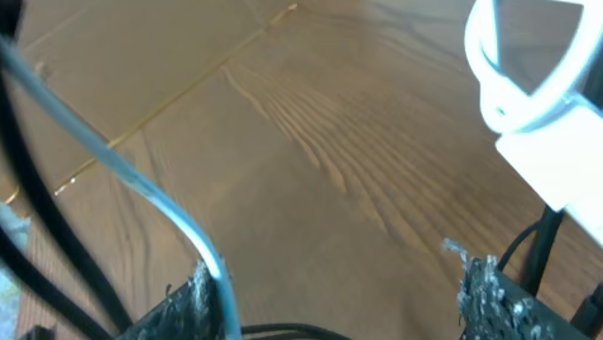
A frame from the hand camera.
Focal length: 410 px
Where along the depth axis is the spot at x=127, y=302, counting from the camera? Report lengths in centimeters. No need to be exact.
Roughly 51 cm.
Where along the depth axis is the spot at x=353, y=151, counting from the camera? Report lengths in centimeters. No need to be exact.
Roughly 48 cm.
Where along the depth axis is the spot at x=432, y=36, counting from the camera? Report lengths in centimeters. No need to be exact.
Roughly 55 cm.
